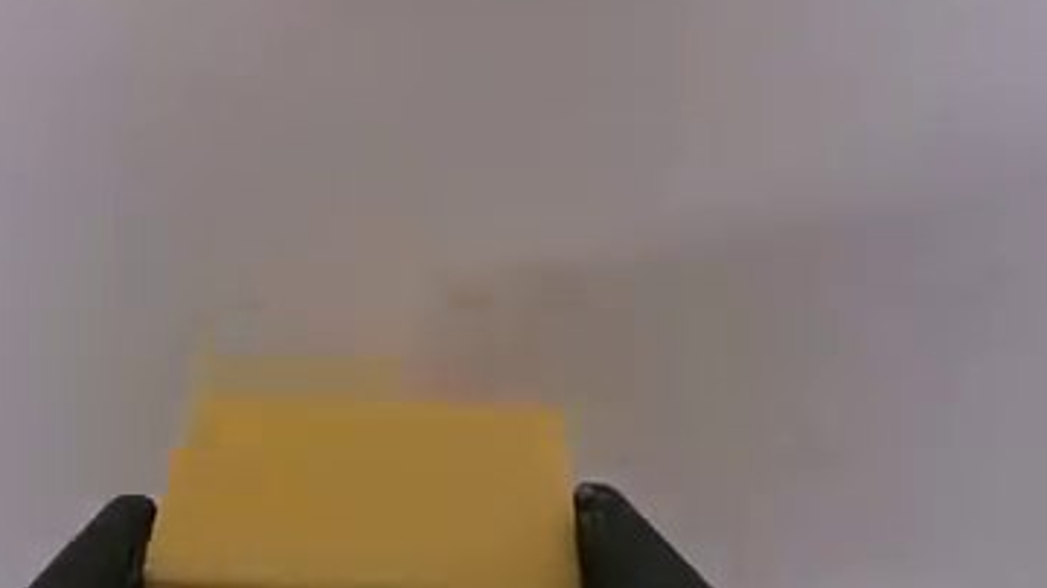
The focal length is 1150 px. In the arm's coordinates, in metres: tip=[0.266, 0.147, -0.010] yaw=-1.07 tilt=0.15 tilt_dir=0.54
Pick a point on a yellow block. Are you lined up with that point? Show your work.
Yellow block: at (362, 487)
Where the gripper would land: (366, 554)
Error right in the image ≈ 0.000 m
Error up in the image ≈ 0.009 m
Image right, in the arm's axes = (cos(yaw), sin(yaw)) = (cos(-1.07), sin(-1.07)) = (0.480, -0.877)
Image up, in the arm's axes = (-sin(yaw), cos(yaw)) = (0.877, 0.480)
Move = error right · image right + error up · image up = 0.000 · (0.480, -0.877) + 0.009 · (0.877, 0.480) = (0.008, 0.004) m
Target = tip + move = (0.266, 0.147) + (0.008, 0.004) = (0.274, 0.151) m
Distance to move = √(0.008² + 0.004²) = 0.009 m
Lined up (within 0.02 m)? 0.009 < 0.02, so yes
